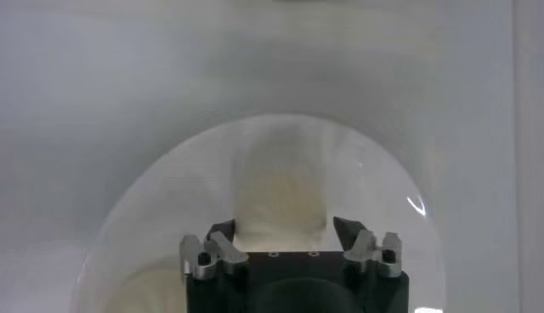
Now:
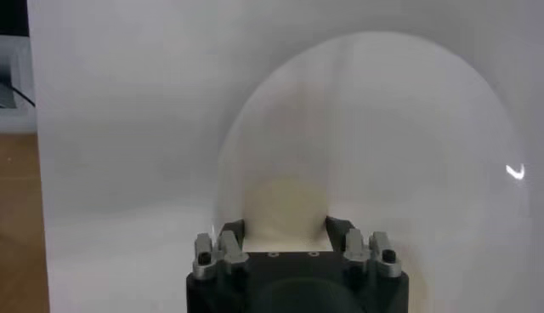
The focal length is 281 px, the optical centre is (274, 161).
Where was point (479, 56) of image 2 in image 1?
[394, 132]
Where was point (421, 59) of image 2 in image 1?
[330, 138]
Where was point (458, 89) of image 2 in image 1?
[370, 169]
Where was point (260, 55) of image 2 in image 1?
[148, 133]
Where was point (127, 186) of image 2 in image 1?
out of view
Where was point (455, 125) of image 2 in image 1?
[367, 206]
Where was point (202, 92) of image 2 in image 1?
[74, 176]
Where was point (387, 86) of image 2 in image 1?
[294, 167]
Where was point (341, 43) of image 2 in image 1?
[242, 121]
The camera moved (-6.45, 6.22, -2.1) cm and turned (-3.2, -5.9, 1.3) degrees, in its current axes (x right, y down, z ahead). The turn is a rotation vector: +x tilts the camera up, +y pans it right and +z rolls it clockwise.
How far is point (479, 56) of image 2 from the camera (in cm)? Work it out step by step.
Match in image 1: (394, 132)
Lens distortion: small
With the camera's turn undone = (394, 132) rotated by (3.2, 5.9, -1.3) degrees = (430, 111)
Disparity in y = 111 − 56 = 55 px
Pixels from centre = 111 − 161 = -50 px
Depth = (focal length × move down − pixels from centre × move ahead) / disparity = (281 × 6.22 − (-50) × (-2.1)) / 55 = (1747.82 − 105) / 55 = 1642.82 / 55 = 29.9 cm
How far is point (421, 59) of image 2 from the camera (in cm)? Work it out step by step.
Match in image 1: (330, 138)
Lens distortion: small
With the camera's turn undone = (330, 138) rotated by (3.2, 5.9, -1.3) degrees = (361, 120)
Disparity in y = 120 − 59 = 61 px
Pixels from centre = 120 − 161 = -41 px
Depth = (focal length × move down − pixels from centre × move ahead) / disparity = (281 × 6.22 − (-41) × (-2.1)) / 61 = (1747.82 − 86.1) / 61 = 1661.72 / 61 = 27.2 cm
